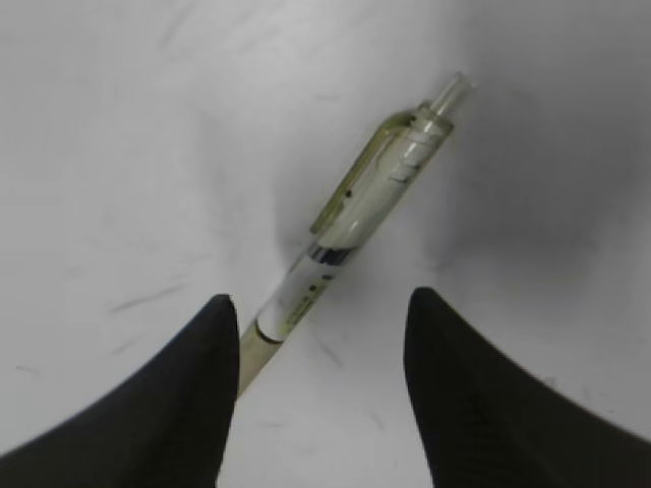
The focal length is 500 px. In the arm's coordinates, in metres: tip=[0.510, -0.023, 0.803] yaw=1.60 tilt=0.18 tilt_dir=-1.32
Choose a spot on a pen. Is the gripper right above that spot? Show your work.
Pen: pixel (410, 136)
Going straight down, the gripper lands at: (335, 279)
Gap right in the picture ~ 0.017 m
Gap up in the picture ~ 0.041 m
Picture right, in the arm's axes = (cos(yaw), sin(yaw)) = (cos(1.60), sin(1.60)) = (-0.029, 1.000)
Picture up, in the arm's axes = (-sin(yaw), cos(yaw)) = (-1.000, -0.029)
Move = gap right * picture right + gap up * picture up = 0.017 * (-0.029, 1.000) + 0.041 * (-1.000, -0.029) = (-0.041, 0.016) m
New position = tip + move = (0.510, -0.023) + (-0.041, 0.016) = (0.469, -0.007) m
Length of the move = sqrt((-0.041)**2 + 0.016**2) = 0.044 m
Lined up (within 0.02 m)? 0.044 >= 0.02, so no
